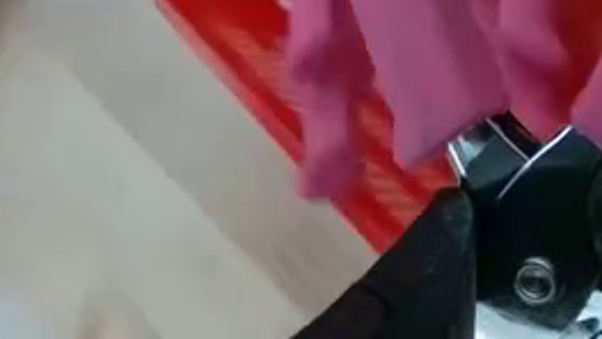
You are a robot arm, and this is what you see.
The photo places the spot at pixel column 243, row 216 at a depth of 27.6 cm.
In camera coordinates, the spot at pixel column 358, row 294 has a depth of 7.5 cm.
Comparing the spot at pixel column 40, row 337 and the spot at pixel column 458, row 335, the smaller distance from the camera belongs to the spot at pixel column 458, row 335.
